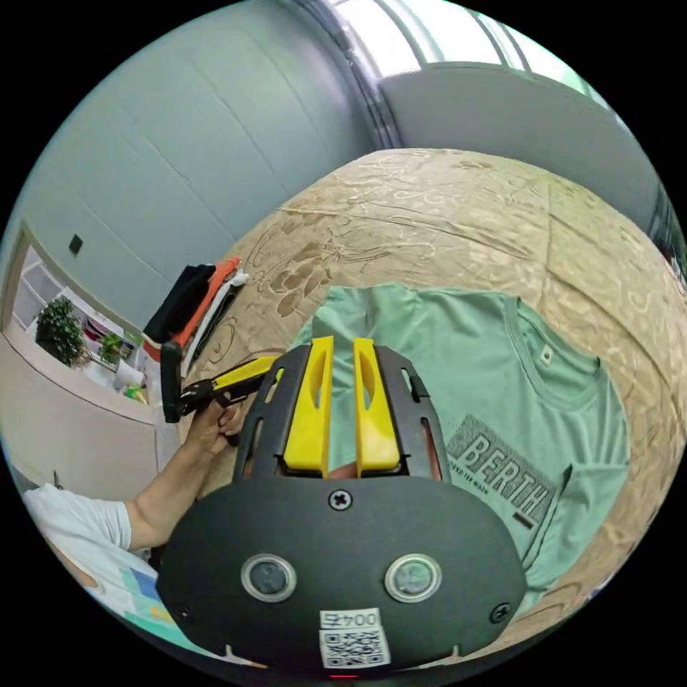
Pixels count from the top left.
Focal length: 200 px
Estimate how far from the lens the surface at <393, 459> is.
About 6.1 centimeters.

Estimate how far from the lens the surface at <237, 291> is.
About 56.1 centimeters.

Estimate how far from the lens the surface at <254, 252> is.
About 64.1 centimeters.

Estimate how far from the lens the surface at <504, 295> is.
About 25.5 centimeters.

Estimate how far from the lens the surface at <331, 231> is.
About 51.9 centimeters.

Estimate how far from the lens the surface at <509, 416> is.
About 20.0 centimeters.

